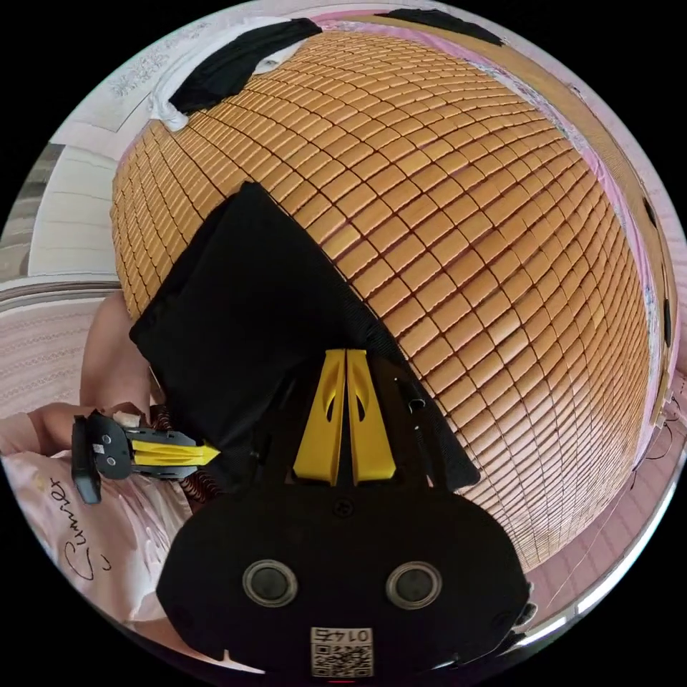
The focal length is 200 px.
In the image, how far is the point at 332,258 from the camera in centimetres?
14.5

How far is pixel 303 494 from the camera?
46mm

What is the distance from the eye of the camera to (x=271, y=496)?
0.046 meters

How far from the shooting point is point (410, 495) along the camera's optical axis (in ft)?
0.148

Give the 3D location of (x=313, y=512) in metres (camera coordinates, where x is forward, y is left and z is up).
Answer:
(0.042, 0.008, -0.042)

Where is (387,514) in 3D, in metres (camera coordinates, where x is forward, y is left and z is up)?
(0.041, -0.012, -0.043)

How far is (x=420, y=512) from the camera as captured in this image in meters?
0.041

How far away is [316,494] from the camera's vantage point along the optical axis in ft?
0.154

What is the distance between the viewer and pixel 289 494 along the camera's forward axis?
0.152ft

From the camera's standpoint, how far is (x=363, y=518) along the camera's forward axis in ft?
0.134

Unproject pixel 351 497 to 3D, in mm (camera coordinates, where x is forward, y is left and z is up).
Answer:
(46, -2, -40)

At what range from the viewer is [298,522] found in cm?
4.0

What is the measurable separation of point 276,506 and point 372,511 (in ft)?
0.084
